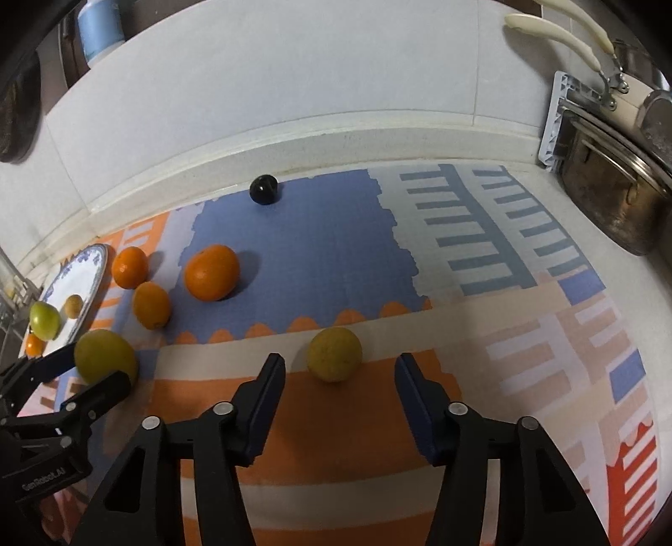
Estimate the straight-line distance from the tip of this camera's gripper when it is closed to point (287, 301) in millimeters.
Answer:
58

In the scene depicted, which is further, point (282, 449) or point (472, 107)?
point (472, 107)

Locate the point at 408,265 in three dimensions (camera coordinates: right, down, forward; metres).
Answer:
(0.047, -0.016, 0.175)

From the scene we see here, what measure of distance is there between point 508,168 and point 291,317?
322 mm

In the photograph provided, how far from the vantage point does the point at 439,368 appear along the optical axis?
0.128 metres

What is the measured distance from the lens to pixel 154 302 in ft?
0.479

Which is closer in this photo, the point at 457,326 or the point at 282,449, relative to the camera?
the point at 282,449

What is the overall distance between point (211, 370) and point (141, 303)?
0.242 ft

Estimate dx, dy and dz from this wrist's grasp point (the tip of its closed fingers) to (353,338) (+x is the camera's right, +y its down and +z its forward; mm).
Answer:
(5, -13, -7)

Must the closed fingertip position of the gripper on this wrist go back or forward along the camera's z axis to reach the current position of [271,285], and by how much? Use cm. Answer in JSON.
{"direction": "forward", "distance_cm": 4.6}

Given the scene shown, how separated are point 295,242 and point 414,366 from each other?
138 millimetres

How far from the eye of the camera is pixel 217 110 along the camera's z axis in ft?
0.701

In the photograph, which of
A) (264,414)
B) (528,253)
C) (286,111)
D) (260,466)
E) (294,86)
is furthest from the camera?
(286,111)

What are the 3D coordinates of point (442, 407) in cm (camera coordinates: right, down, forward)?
(3.4, 3.9, 7.4)

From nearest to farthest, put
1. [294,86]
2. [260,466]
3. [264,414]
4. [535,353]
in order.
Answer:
1. [264,414]
2. [260,466]
3. [535,353]
4. [294,86]

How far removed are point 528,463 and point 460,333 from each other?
0.101 meters

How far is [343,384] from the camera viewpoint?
0.128m

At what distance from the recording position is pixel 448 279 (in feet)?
0.540

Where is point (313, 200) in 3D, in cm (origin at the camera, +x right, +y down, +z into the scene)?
(-2.5, -8.3, 23.3)

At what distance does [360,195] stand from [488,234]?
122 millimetres

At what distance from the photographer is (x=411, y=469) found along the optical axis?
0.097 meters

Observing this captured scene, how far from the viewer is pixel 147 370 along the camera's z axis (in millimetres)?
138

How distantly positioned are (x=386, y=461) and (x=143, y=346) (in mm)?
180

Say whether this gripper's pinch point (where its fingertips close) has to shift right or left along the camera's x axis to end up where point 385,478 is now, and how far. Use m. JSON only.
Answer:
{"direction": "right", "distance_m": 0.020}

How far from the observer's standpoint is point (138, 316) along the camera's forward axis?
0.144 m

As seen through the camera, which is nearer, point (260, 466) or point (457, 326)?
point (260, 466)

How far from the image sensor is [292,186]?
25.2 cm
